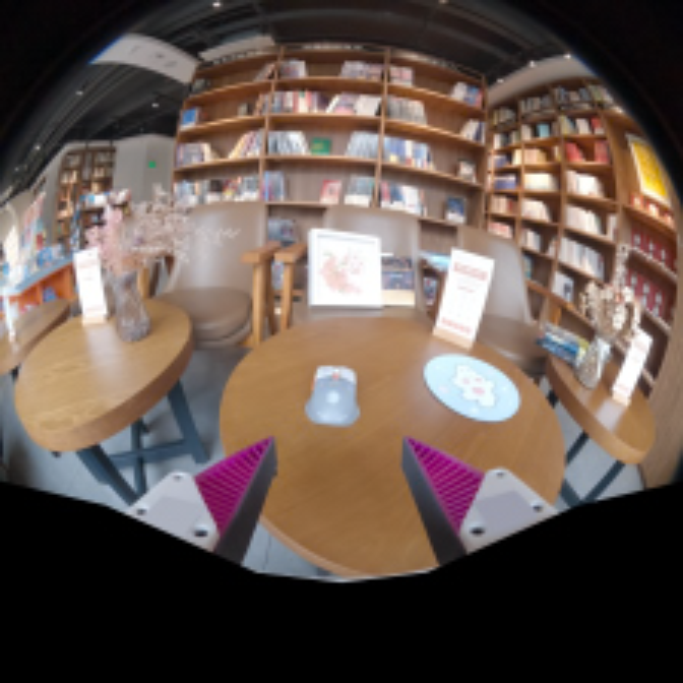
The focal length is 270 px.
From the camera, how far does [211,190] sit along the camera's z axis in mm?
1738

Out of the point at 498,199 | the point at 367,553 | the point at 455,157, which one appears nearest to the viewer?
the point at 367,553

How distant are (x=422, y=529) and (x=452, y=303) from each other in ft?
1.642

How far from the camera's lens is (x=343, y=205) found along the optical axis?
3.656 feet

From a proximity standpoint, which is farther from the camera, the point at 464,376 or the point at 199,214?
the point at 199,214

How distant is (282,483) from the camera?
255 mm

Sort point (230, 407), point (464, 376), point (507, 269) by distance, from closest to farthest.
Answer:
point (230, 407), point (464, 376), point (507, 269)

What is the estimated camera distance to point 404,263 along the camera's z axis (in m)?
1.081

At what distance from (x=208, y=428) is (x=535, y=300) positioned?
310.2 cm

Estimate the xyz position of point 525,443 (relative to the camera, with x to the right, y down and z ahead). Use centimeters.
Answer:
(28.7, 16.1, 31.7)

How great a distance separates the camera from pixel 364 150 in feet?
5.182

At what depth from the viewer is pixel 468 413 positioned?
0.379 meters

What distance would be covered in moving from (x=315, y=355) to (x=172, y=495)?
425mm

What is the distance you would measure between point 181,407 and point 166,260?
1099 mm

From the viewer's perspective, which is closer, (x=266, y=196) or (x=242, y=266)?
(x=242, y=266)

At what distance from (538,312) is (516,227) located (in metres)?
1.057

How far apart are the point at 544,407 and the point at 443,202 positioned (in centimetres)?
208.5

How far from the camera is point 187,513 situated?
0.067 metres

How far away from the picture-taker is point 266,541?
56.0 cm

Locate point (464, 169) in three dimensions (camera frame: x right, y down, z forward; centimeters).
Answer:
(98.6, -137.1, 163.4)

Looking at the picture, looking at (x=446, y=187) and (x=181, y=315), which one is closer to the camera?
(x=181, y=315)

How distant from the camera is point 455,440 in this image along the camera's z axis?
33.0 cm

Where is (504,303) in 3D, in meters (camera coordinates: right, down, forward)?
(0.816, -0.186, 1.152)
